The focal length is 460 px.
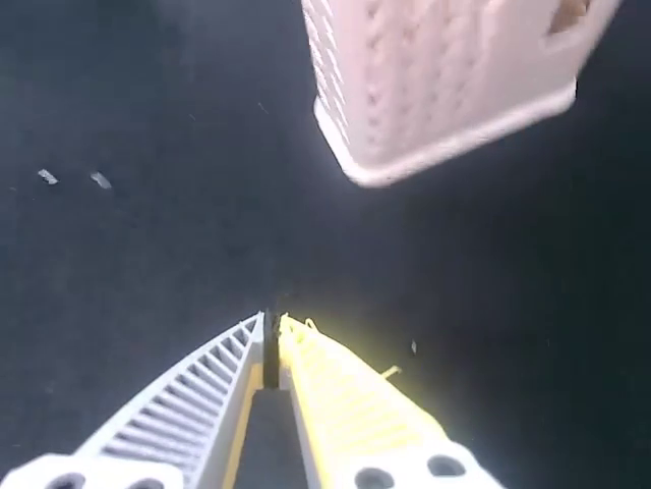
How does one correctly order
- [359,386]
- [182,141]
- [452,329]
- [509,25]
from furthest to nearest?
[182,141]
[452,329]
[509,25]
[359,386]

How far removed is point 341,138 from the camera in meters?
0.27

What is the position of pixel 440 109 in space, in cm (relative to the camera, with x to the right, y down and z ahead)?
(6.1, -6.2, 22.1)

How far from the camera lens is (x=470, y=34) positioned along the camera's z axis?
18.3cm

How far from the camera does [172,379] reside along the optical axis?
97mm

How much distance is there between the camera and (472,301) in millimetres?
224

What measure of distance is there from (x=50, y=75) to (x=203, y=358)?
30.8 cm

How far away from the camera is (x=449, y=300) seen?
226 mm

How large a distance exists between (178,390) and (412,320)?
0.495 ft

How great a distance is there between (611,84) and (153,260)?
278 mm

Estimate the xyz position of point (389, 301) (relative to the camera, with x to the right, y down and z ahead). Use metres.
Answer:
(0.037, 0.031, 0.230)

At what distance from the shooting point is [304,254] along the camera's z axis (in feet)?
0.81

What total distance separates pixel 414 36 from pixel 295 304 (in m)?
0.13

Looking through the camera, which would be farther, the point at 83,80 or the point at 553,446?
the point at 83,80

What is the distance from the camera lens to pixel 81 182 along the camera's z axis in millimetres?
283

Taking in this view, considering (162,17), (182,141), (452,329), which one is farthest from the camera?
(162,17)

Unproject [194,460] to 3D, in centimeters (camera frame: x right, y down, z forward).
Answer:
(-1.9, 3.6, 7.6)

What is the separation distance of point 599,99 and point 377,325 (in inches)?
7.11

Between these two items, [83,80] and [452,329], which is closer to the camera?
[452,329]

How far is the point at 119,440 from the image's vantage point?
0.260 ft

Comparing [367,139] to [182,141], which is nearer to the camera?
[367,139]

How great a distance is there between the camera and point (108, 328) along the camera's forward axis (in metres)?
0.24

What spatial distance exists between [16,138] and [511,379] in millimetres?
330
